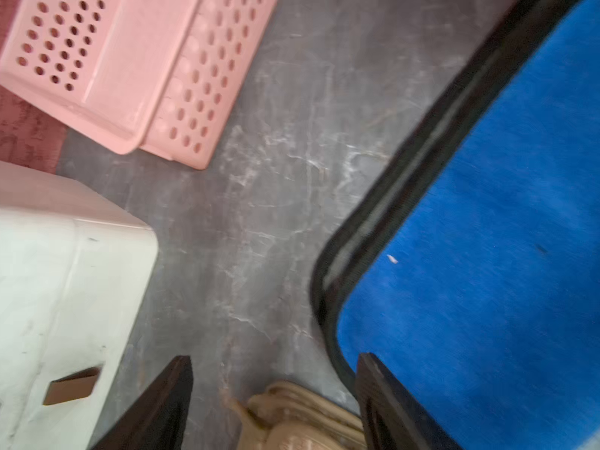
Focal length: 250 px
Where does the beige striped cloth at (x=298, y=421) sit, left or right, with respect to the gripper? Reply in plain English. Compared with the jaws, the beige striped cloth at (x=298, y=421) is off to the right.
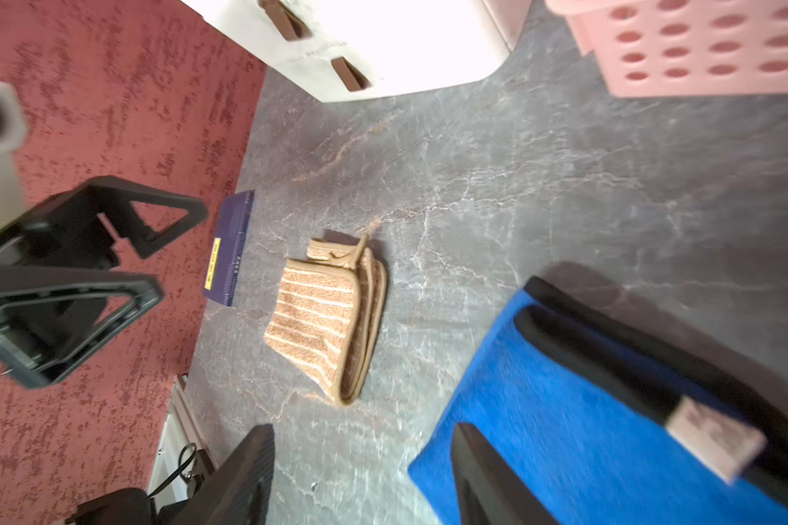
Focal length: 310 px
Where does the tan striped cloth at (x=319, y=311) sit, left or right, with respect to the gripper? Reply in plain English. Compared with the jaws, the tan striped cloth at (x=319, y=311) is off to the left.
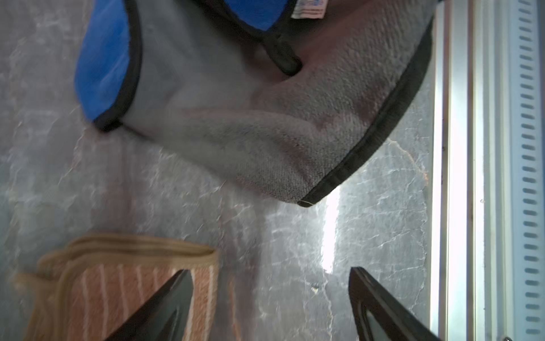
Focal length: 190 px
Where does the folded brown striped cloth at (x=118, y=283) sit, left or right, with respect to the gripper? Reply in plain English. Compared with the jaws, the folded brown striped cloth at (x=118, y=283) is off to the left.
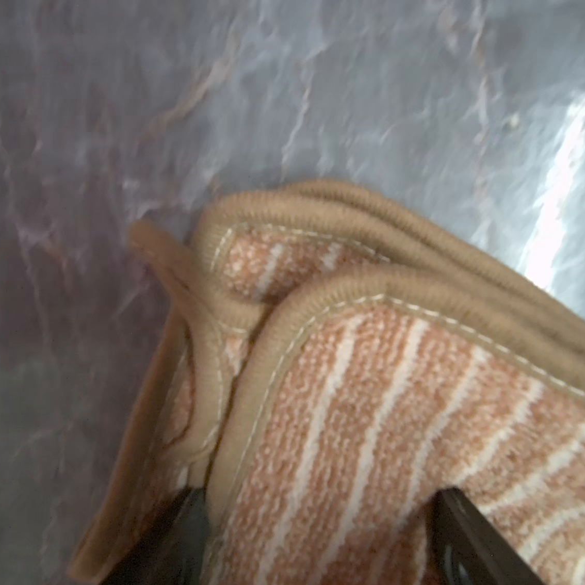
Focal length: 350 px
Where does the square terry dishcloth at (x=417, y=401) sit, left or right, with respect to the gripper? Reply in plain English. Compared with the jaws, the square terry dishcloth at (x=417, y=401) is off to the right.
